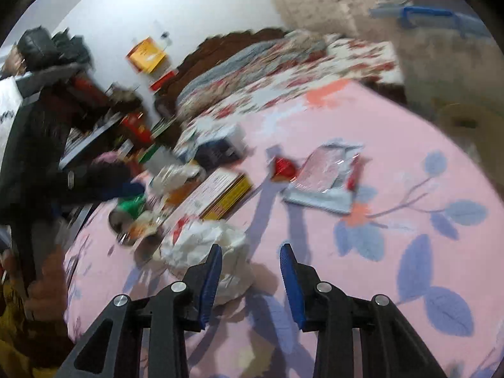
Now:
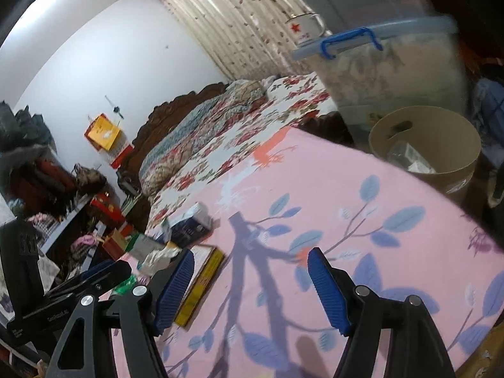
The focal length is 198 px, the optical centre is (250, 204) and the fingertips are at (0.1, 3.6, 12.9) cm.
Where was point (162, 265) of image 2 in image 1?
[176, 183]
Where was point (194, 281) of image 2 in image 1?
[208, 208]
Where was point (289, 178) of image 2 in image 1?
[344, 125]
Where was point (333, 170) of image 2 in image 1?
[397, 130]
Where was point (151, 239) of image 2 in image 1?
[172, 156]
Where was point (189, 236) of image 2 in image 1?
[217, 158]
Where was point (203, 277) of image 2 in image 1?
[220, 205]
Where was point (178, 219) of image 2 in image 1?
[208, 138]
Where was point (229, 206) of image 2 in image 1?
[270, 137]
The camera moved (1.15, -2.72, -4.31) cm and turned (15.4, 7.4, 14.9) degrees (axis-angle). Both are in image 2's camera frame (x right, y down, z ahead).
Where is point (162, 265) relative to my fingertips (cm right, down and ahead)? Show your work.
Same point in image 1: (176, 183)
Lens distortion: too large to triangulate
Depth by eye ~ 26.5 cm
Right of the camera ~ -13.2 cm
Down from the camera ~ 9.3 cm
Offset = (right, down, depth) - fingertips = (-13.2, 9.3, 26.5) - (0.1, 3.6, 12.9) = (-13.3, 5.7, 13.6) cm
Between the fingers? no
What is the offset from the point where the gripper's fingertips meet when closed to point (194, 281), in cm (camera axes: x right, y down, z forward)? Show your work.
Same point in image 1: (208, 208)
Lens distortion: small
With the camera's turn undone = (208, 208) rotated by (-15.4, -7.4, -14.9) degrees = (188, 279)
Shift in x = 188 - 194 = -6 px, too small to triangulate
Depth by eye ~ 23.3 cm
Right of the camera ~ -7.2 cm
Down from the camera ~ 10.0 cm
Offset = (right, down, depth) - fingertips = (-7.2, 10.0, 23.3) - (0.1, 3.6, 12.9) = (-7.3, 6.4, 10.4) cm
Between the fingers? no
